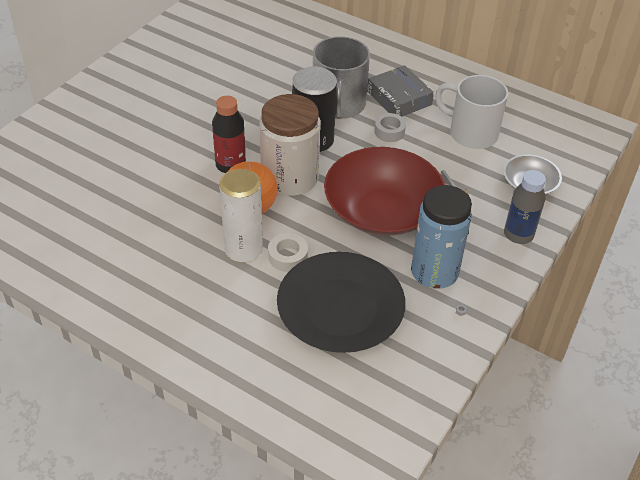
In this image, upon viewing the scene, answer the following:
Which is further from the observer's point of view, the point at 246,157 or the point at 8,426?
the point at 8,426

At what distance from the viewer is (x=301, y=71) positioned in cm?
132.4

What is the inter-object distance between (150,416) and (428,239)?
1.090m

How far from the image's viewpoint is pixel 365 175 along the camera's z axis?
1.331 meters

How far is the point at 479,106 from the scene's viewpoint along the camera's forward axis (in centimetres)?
133.9

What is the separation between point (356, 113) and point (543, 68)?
420mm

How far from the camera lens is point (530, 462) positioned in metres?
1.953

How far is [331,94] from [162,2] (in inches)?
49.89

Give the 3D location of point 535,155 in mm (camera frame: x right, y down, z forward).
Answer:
(331, -130, 1365)

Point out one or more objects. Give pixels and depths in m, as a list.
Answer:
- mug (346, 79): 1.385 m
- bottle (526, 208): 1.213 m

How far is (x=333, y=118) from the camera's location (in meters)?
1.352

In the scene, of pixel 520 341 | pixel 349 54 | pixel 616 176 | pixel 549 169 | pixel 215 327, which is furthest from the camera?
pixel 520 341

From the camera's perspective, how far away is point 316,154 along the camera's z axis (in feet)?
4.209

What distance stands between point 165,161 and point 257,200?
27.1cm

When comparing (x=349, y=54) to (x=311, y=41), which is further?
(x=311, y=41)

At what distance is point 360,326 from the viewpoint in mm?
1154

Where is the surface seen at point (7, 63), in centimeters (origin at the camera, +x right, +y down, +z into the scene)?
(-101.0, -57.0, 287.4)

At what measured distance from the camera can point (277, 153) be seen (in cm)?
125.4
